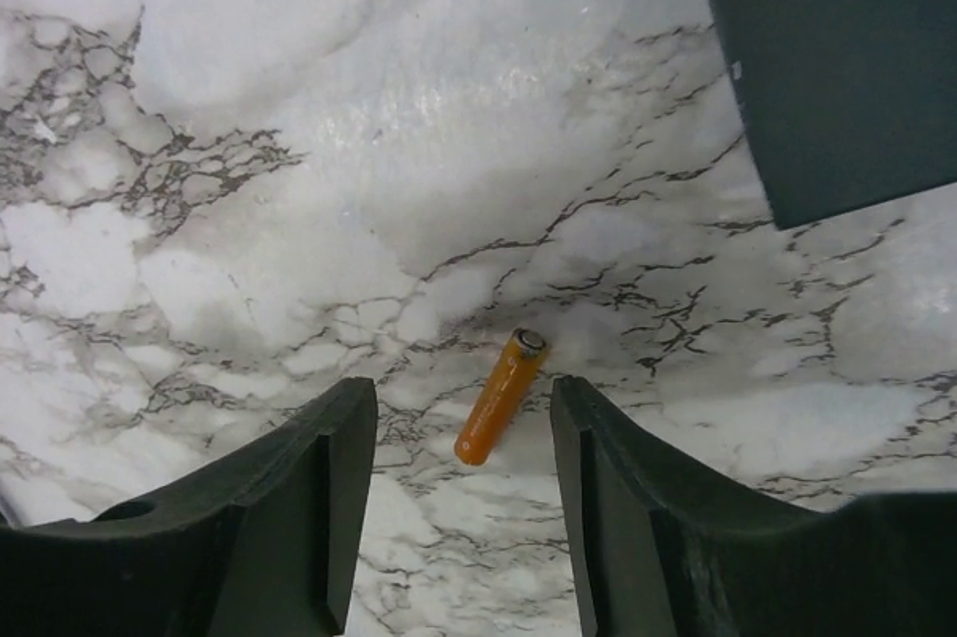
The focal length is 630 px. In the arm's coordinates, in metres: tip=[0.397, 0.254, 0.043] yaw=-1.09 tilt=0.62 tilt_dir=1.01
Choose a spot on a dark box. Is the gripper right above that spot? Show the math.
Dark box: at (867, 54)
Where the gripper would land: (489, 363)
Gap right in the image: about 0.069 m
Gap up in the image: about 0.074 m
Image right, in the arm's axes = (cos(yaw), sin(yaw)) = (cos(-1.09), sin(-1.09)) = (0.462, -0.887)
Image up, in the arm's axes = (-sin(yaw), cos(yaw)) = (0.887, 0.462)
Move = gap right * image right + gap up * image up = 0.069 * (0.462, -0.887) + 0.074 * (0.887, 0.462) = (0.098, -0.027) m
Target = tip + move = (0.397, 0.254) + (0.098, -0.027) = (0.495, 0.227) m
Distance to move = sqrt(0.098^2 + (-0.027)^2) = 0.102 m
Lined up (within 0.02 m)? 0.102 >= 0.02, so no
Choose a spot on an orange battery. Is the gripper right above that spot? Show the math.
Orange battery: at (501, 394)
Where the gripper would land: (489, 363)
Gap right in the image: about 0.004 m
Gap up in the image: about -0.008 m
Image right, in the arm's axes = (cos(yaw), sin(yaw)) = (cos(-1.09), sin(-1.09)) = (0.462, -0.887)
Image up, in the arm's axes = (-sin(yaw), cos(yaw)) = (0.887, 0.462)
Move = gap right * image right + gap up * image up = 0.004 * (0.462, -0.887) + (-0.008) * (0.887, 0.462) = (-0.005, -0.007) m
Target = tip + move = (0.397, 0.254) + (-0.005, -0.007) = (0.392, 0.247) m
Distance to move = sqrt((-0.005)^2 + (-0.007)^2) = 0.009 m
Lined up (within 0.02 m)? 0.009 < 0.02, so yes
